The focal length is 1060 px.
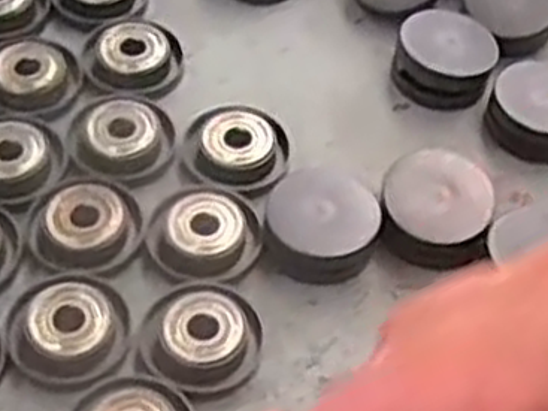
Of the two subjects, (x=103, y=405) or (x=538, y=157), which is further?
(x=538, y=157)

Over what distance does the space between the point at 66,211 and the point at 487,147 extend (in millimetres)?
135

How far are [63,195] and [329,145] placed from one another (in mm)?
85

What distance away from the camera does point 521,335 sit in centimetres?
16.1

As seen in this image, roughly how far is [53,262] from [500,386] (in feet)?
0.553

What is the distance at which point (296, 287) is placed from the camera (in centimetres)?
30.5

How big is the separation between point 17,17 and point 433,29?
139mm

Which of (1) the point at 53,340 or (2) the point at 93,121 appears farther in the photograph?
(2) the point at 93,121

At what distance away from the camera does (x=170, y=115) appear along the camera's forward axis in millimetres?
337

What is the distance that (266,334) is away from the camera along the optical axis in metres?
0.293

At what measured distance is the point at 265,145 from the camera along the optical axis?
1.066ft

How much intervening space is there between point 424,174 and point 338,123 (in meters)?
0.040

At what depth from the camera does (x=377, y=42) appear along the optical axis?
366 mm

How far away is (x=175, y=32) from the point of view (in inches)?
14.24

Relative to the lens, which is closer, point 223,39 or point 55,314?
point 55,314

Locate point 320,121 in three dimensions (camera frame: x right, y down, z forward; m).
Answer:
(0.015, -0.027, 0.341)

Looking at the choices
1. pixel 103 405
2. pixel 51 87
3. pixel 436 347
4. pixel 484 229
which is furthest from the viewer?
pixel 51 87

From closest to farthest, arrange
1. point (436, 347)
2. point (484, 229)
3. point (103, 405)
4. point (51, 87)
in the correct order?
point (436, 347)
point (103, 405)
point (484, 229)
point (51, 87)

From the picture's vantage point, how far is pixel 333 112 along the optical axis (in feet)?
1.130

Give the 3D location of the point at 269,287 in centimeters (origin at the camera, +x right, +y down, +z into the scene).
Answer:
(-0.1, 2.3, 30.3)

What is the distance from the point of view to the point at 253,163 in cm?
32.3

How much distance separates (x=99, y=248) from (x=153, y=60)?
2.90 inches

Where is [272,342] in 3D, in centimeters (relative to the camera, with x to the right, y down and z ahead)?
(0.0, 3.8, 29.1)
